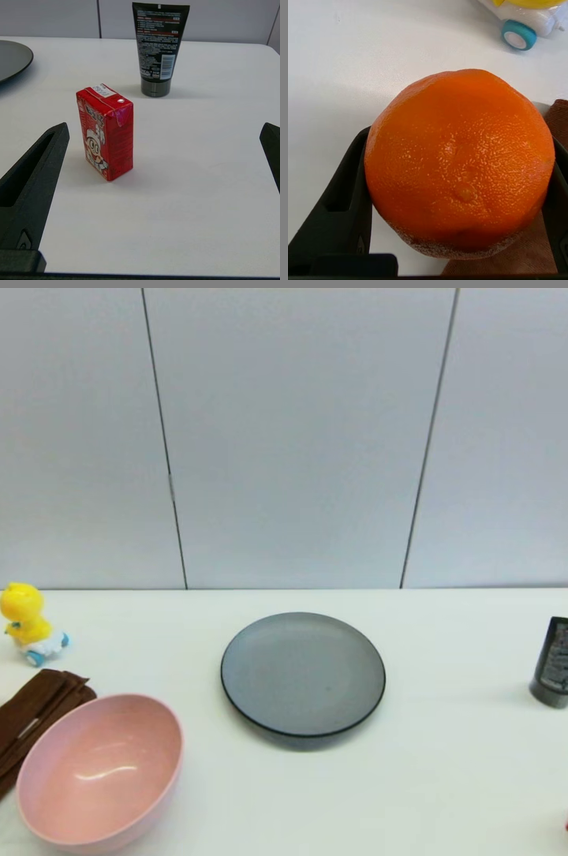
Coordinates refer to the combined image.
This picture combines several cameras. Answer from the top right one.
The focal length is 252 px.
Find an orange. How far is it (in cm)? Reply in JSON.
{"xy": [460, 163], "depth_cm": 7.3}
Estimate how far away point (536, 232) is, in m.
0.159
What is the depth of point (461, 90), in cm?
8.1
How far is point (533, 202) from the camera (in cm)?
8.0
